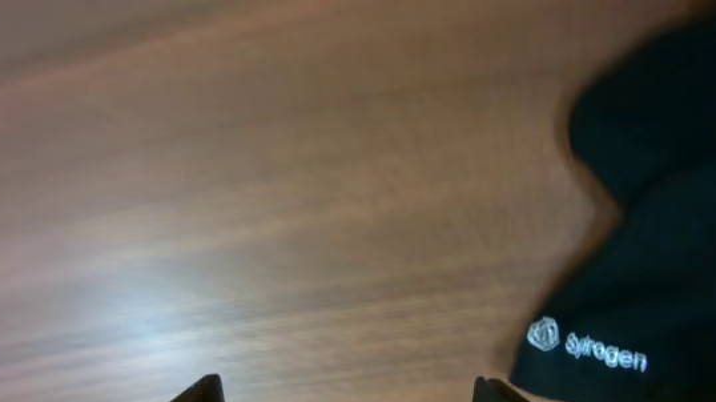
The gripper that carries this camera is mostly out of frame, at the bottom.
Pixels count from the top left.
Q1. Please say if the black fabric at column 676, row 294 is on the left or right of the tool.
A1. right

Q2. Must the end effector translate rightward to align with the small white logo at column 543, row 333?
A2. Yes

Q3. Along the gripper's pointing direction, how far is the fingertip plane from the small white logo at column 543, row 333? I need it in inches.
A3. 4.8

